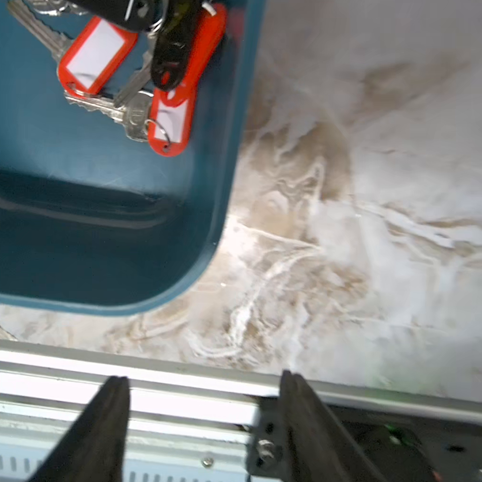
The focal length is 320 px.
Would a gripper entering from the right border of the photo reach the silver key at column 57, row 42 sooner than one entering from the left border?
no
With the gripper at the image centre, which of its sides is more likely to bump the silver key at column 57, row 42, right or left?
left
